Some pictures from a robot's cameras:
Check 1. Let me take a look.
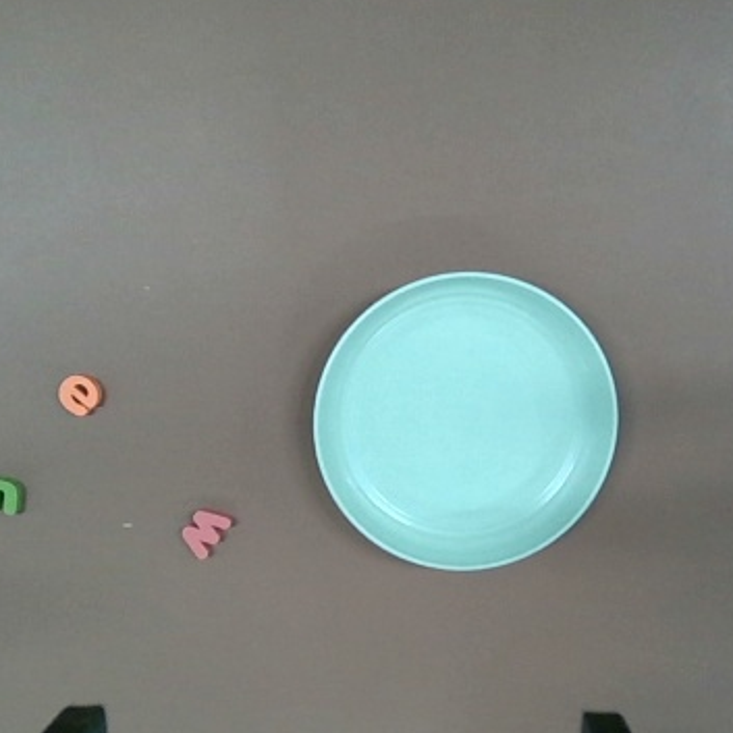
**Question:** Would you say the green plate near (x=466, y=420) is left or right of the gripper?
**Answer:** Right.

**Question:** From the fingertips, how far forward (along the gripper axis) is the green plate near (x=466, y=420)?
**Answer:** Around 38.5 centimeters.

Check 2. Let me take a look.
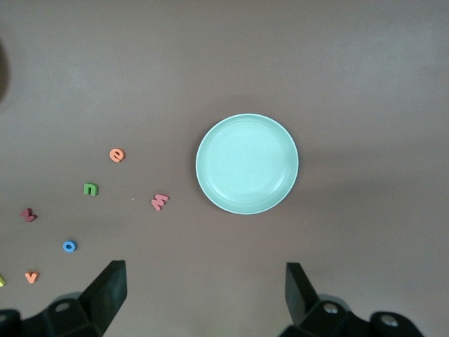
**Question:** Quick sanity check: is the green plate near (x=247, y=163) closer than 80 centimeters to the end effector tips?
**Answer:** Yes.

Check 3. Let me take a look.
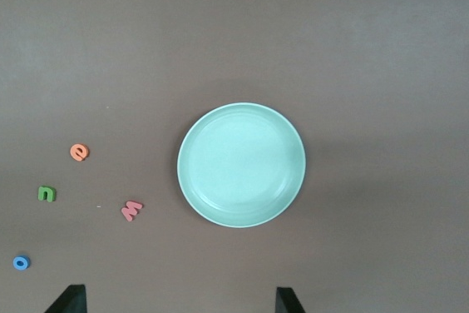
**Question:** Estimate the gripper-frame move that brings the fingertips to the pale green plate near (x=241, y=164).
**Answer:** Right by 7.3 centimeters, up by 3.9 centimeters and forward by 36.0 centimeters.

